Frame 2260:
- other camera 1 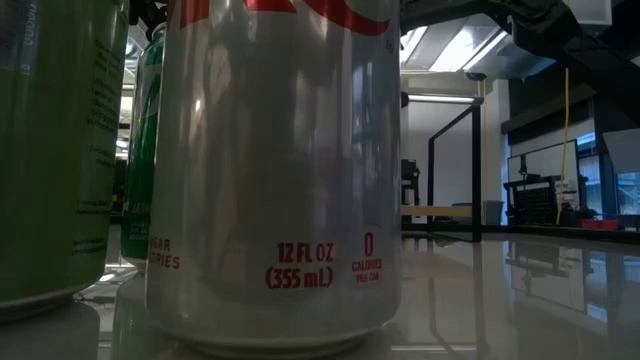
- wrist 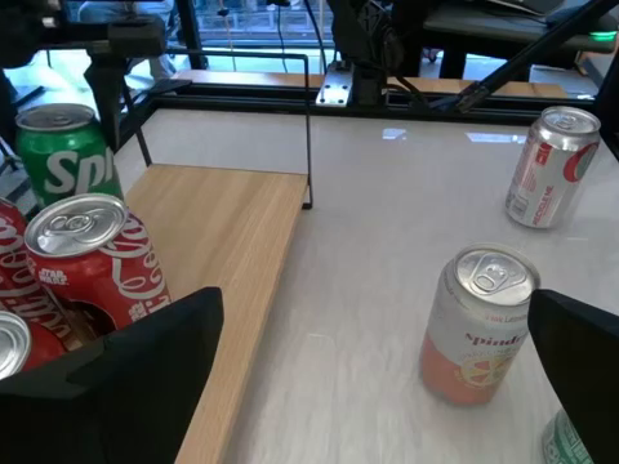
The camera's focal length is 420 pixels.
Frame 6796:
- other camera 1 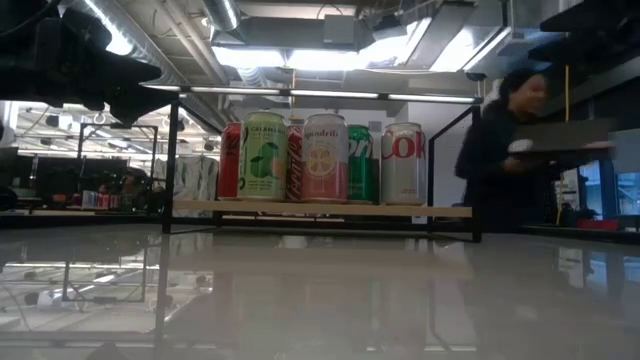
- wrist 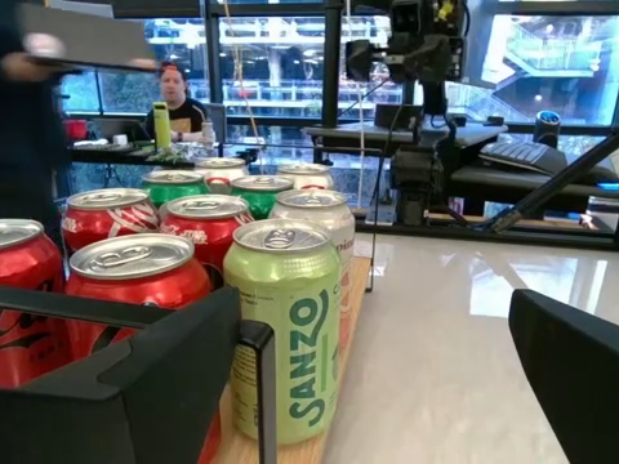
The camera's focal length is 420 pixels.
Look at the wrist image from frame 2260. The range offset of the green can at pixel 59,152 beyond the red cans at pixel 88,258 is 0.073 m.
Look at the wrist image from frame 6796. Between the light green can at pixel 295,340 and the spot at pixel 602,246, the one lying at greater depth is the spot at pixel 602,246.
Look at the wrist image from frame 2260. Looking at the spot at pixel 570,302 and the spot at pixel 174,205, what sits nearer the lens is the spot at pixel 570,302.
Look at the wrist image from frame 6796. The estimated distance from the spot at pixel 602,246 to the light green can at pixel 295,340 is 0.708 m.
